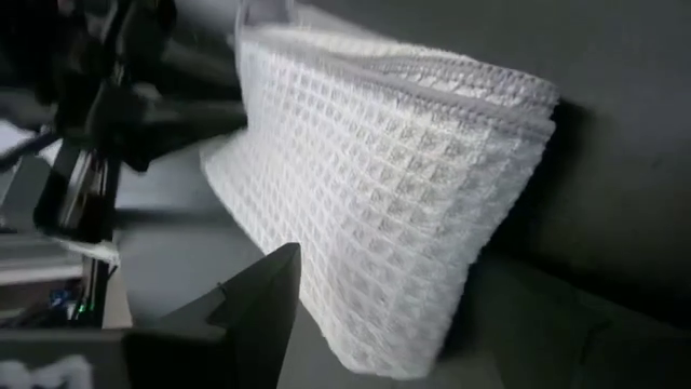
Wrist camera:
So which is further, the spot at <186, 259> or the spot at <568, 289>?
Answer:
the spot at <186, 259>
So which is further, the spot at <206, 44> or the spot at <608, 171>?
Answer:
the spot at <206, 44>
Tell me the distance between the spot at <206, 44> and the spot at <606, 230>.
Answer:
around 0.217 m
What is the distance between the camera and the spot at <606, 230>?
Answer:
around 0.074 m
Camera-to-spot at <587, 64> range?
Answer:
around 0.077 m
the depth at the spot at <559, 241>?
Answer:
around 0.081 m
